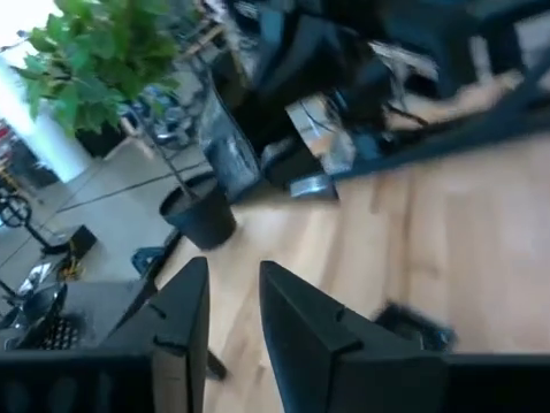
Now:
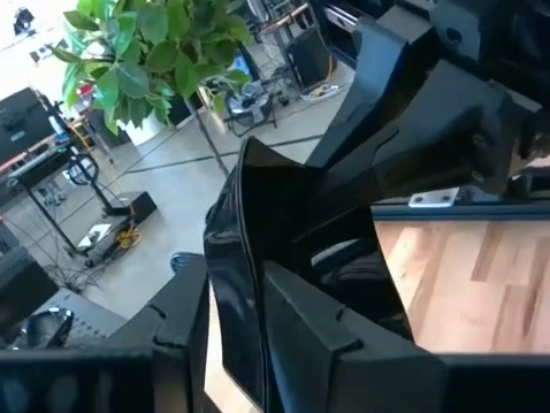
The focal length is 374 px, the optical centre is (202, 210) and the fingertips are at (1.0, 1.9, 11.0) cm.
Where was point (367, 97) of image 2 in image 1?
[272, 48]
